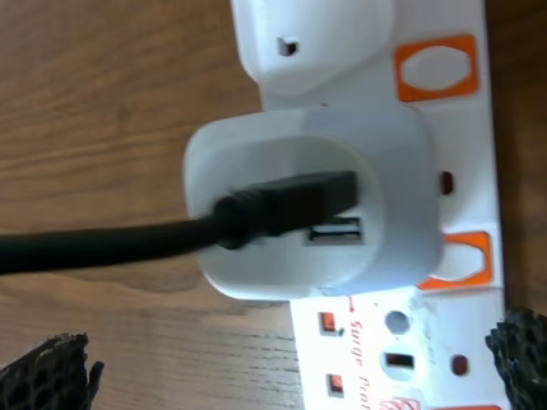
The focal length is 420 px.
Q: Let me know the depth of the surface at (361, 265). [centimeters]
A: 9.6 centimeters
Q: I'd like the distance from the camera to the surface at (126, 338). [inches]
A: 8.6 inches
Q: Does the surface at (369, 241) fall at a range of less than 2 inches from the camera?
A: no
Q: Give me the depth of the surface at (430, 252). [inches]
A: 3.9 inches
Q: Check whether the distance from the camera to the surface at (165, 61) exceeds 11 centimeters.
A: yes
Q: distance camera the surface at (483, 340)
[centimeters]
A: 12.3 centimeters
